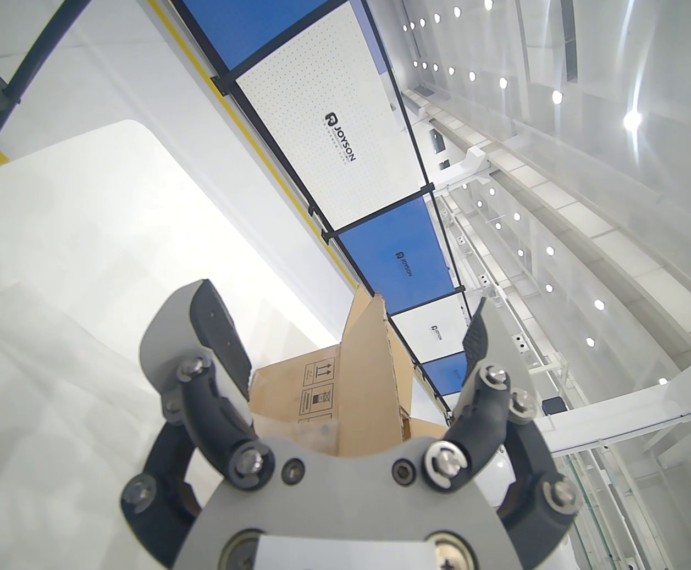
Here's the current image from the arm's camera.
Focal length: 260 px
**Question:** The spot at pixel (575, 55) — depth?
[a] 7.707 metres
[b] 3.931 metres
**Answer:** [b] 3.931 metres

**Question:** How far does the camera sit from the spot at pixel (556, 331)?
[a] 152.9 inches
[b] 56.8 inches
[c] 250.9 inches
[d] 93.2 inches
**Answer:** [c] 250.9 inches

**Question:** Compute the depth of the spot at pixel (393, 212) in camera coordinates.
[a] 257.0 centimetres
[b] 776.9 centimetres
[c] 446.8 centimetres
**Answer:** [a] 257.0 centimetres

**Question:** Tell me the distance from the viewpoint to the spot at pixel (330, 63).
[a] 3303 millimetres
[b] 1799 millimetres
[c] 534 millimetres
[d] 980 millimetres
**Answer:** [b] 1799 millimetres

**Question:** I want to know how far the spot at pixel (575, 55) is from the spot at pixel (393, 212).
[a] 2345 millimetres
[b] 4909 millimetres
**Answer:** [b] 4909 millimetres

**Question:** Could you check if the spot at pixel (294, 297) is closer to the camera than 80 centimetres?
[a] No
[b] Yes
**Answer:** [b] Yes

